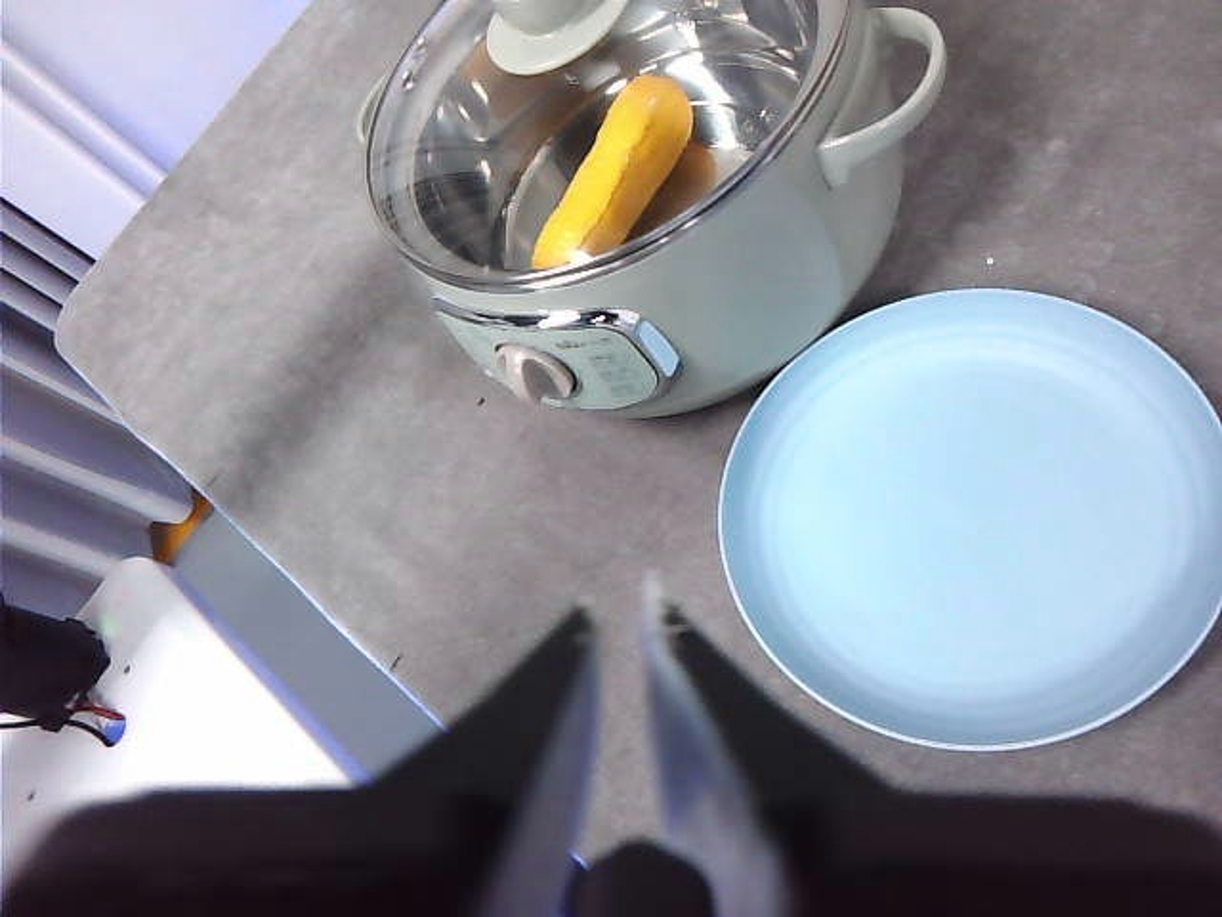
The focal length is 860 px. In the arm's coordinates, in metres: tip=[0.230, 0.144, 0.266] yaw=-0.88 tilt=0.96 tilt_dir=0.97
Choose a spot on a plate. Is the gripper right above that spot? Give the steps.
Plate: at (974, 516)
Going straight down, the gripper lands at: (857, 831)
Offset right in the image ~ 0.065 m
Offset up in the image ~ 0.120 m
Image right, in the arm's axes = (cos(yaw), sin(yaw)) = (cos(-0.88), sin(-0.88)) = (0.637, -0.771)
Image up, in the arm's axes = (-sin(yaw), cos(yaw)) = (0.771, 0.637)
Move = offset right * image right + offset up * image up = 0.065 * (0.637, -0.771) + 0.120 * (0.771, 0.637) = (0.134, 0.026) m
New position = tip + move = (0.230, 0.144) + (0.134, 0.026) = (0.364, 0.170) m
Length of the move = sqrt(0.134**2 + 0.026**2) = 0.136 m
Lined up (within 0.02 m)? 0.136 >= 0.02, so no
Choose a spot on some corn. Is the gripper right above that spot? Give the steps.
Corn: at (615, 170)
Going straight down, the gripper lands at: (857, 831)
Offset right in the image ~ -0.068 m
Offset up in the image ~ 0.296 m
Image right, in the arm's axes = (cos(yaw), sin(yaw)) = (cos(-0.88), sin(-0.88)) = (0.637, -0.771)
Image up, in the arm's axes = (-sin(yaw), cos(yaw)) = (0.771, 0.637)
Move = offset right * image right + offset up * image up = -0.068 * (0.637, -0.771) + 0.296 * (0.771, 0.637) = (0.185, 0.241) m
New position = tip + move = (0.230, 0.144) + (0.185, 0.241) = (0.415, 0.385) m
Length of the move = sqrt(0.185**2 + 0.241**2) = 0.304 m
Lined up (within 0.02 m)? 0.304 >= 0.02, so no
